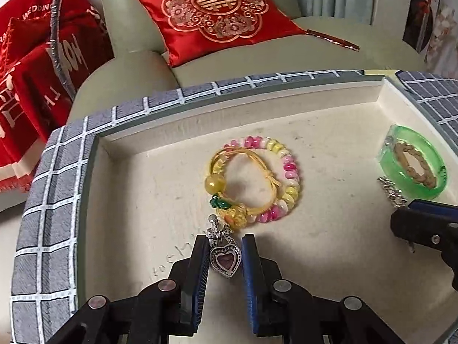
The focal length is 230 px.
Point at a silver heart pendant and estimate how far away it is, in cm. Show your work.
Pixel: (224, 258)
Endpoints: (217, 271), (234, 244)
Apparent size = √((234 − 217)² + (271 − 244)²) = 32 px
Actual size ≈ 1.8 cm
Depth = focal length × actual size / apparent size = 230 × 1.8 / 32 = 12.9 cm
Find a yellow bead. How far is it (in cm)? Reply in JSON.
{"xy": [214, 181], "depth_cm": 13.6}
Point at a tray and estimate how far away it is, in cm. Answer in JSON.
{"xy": [146, 208], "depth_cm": 15.5}
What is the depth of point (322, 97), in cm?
19.1
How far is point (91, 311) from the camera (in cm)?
6.0
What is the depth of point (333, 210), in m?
0.139
